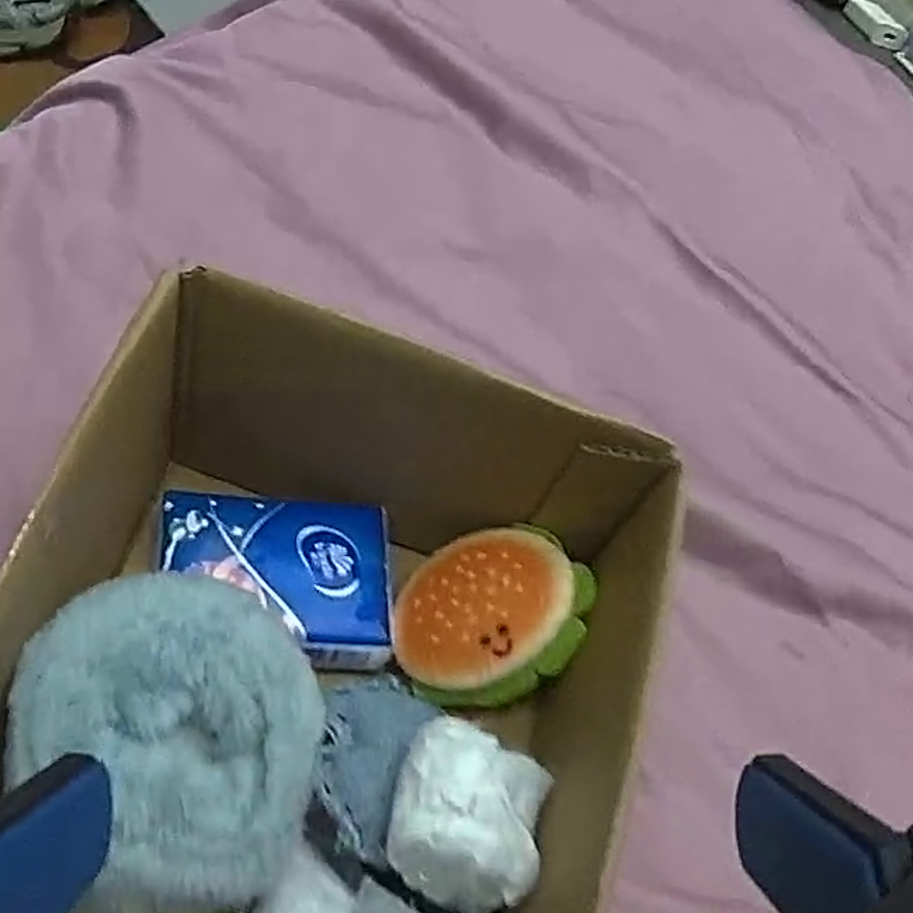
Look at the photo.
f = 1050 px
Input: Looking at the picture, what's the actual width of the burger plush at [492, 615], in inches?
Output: That'd be about 2.4 in.
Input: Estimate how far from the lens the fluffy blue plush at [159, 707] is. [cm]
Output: 23.5 cm or so.
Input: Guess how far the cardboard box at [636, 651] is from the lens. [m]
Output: Roughly 0.258 m.
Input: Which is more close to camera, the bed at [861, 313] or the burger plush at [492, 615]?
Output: the burger plush
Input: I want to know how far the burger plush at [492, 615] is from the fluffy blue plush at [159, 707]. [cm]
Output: Just about 10.6 cm.
